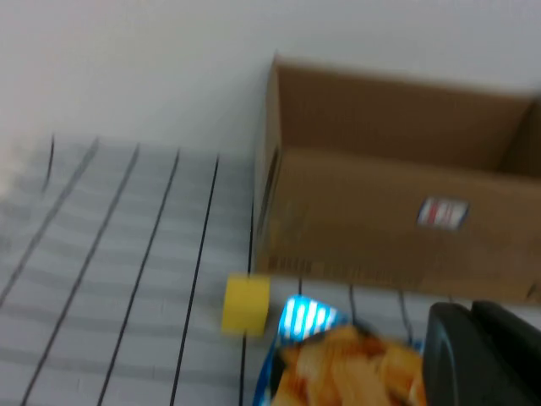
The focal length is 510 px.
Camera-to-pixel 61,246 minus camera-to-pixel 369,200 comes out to 69 millimeters.
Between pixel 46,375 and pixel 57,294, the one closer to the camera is pixel 46,375.
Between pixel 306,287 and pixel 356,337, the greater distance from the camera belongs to pixel 306,287.
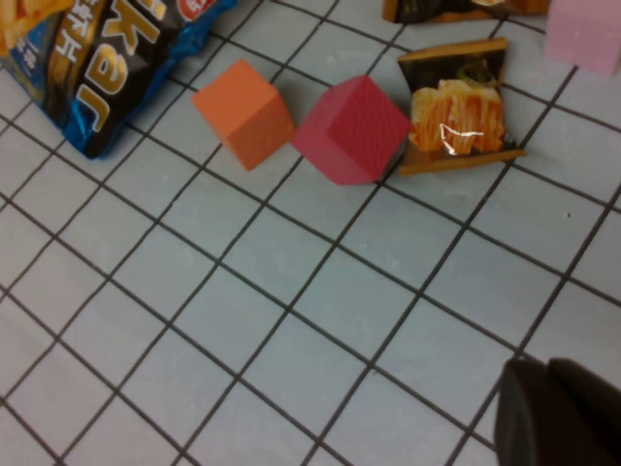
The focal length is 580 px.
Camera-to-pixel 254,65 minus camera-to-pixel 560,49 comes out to 54 millimeters.
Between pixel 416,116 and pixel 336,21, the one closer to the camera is pixel 416,116.
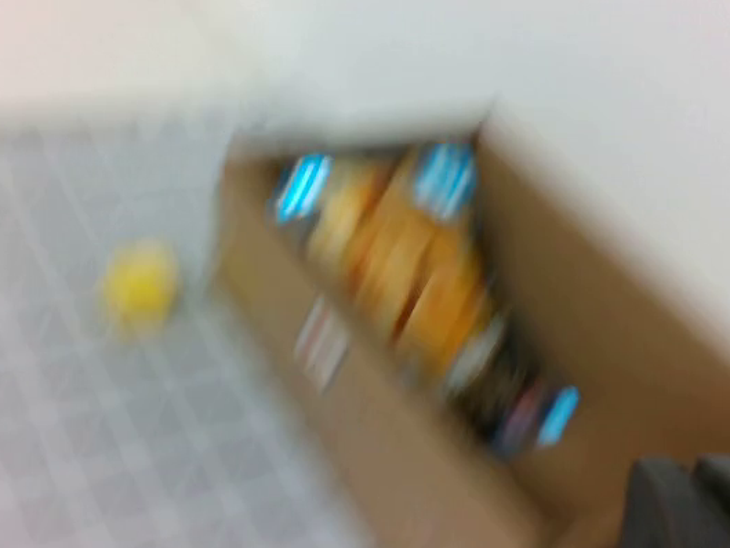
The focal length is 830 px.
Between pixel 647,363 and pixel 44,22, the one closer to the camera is pixel 647,363.
